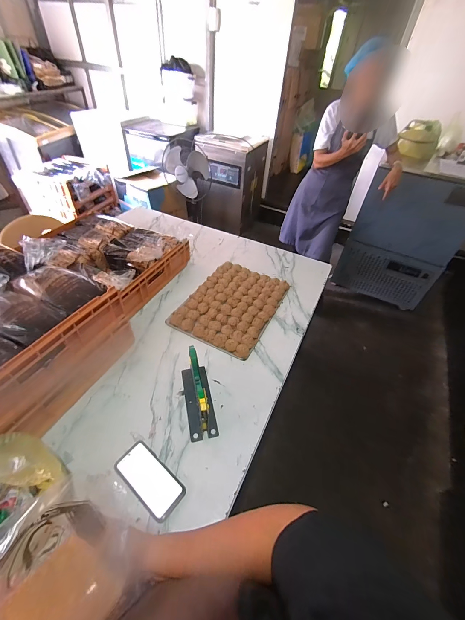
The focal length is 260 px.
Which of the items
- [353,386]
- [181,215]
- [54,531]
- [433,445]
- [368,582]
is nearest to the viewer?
[54,531]

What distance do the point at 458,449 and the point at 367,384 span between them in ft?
1.77

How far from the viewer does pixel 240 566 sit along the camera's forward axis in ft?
1.10

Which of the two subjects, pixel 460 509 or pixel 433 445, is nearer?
pixel 460 509

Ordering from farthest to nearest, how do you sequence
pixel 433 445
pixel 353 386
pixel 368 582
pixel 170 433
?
pixel 353 386 → pixel 433 445 → pixel 368 582 → pixel 170 433

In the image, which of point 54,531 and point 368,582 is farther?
point 368,582

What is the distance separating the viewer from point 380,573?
1.16m

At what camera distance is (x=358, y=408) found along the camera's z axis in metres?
1.68

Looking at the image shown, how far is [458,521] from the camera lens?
1.18 meters

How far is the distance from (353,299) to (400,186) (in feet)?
2.61

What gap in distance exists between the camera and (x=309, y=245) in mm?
1694

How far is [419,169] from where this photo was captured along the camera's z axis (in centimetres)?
164.8

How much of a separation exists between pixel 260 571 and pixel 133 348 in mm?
675

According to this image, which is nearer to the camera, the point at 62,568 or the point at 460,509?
the point at 62,568

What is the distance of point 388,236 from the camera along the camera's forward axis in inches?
65.44

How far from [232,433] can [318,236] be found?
136.0cm

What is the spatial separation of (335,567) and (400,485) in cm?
52.7

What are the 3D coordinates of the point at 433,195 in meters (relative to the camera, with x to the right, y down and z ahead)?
(1.112, -0.635, 1.447)

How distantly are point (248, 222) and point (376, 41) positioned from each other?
1350 mm

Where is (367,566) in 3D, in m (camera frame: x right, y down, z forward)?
(0.629, 1.193, 1.216)

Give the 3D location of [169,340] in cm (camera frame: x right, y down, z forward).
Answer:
(-21.5, 10.4, 89.3)

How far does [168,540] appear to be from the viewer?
35.2cm

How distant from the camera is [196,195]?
2000 mm
